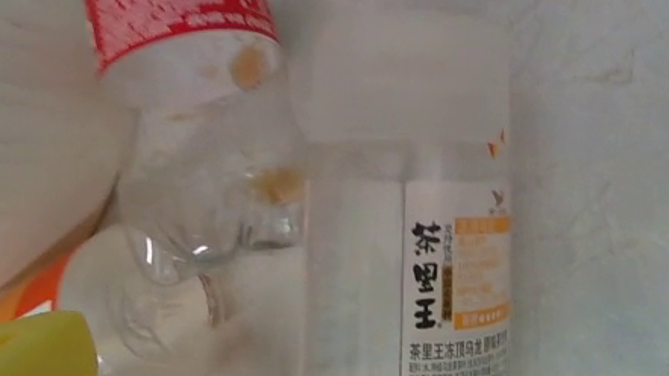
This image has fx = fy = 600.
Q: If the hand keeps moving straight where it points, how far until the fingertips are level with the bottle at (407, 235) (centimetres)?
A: 4.8 centimetres
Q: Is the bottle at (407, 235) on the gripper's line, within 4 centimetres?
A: yes
